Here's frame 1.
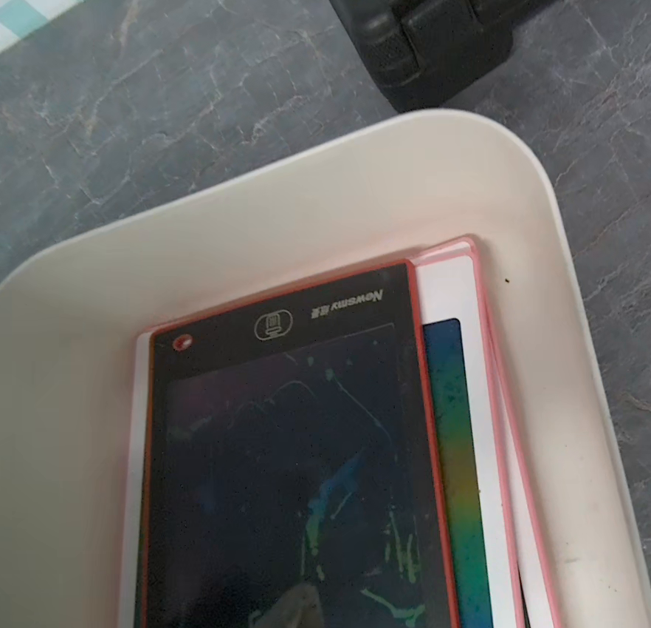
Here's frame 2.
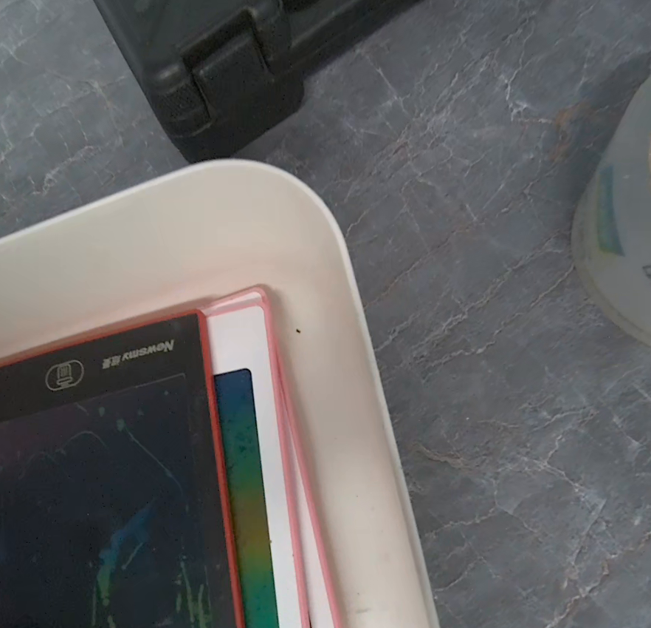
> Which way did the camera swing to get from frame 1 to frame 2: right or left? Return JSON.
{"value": "right"}
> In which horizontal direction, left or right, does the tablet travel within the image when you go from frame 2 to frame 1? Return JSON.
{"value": "right"}
